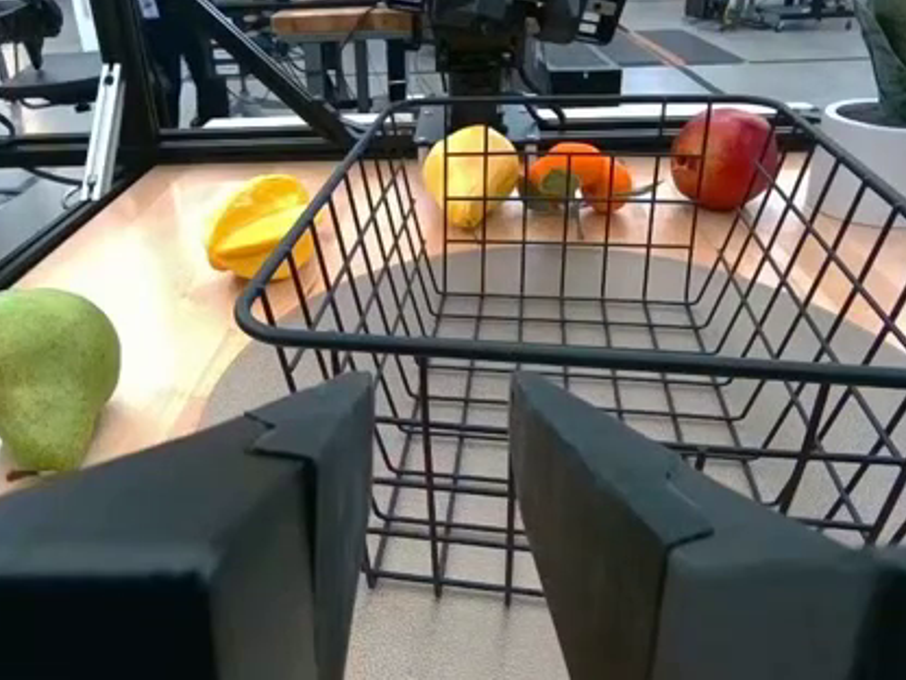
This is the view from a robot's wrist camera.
Judging sizes from this photo as if everything were the same distance away, would you underestimate or overestimate the size of the green pear relative to the small yellow fruit @ (473, 166)?
=> overestimate
If someone who confuses left with right were asked to point at the object on the right here, which would they point at, the small yellow fruit @ (473, 166) or the green pear?
=> the green pear
Seen from the camera, does reaching the small yellow fruit @ (473, 166) from its left put the hand between the green pear and the small yellow fruit @ (473, 166)?
=> yes
Suppose a cable pulls the small yellow fruit @ (473, 166) and the green pear toward the lens at the same speed. Does the small yellow fruit @ (473, 166) arrive first?
=> no
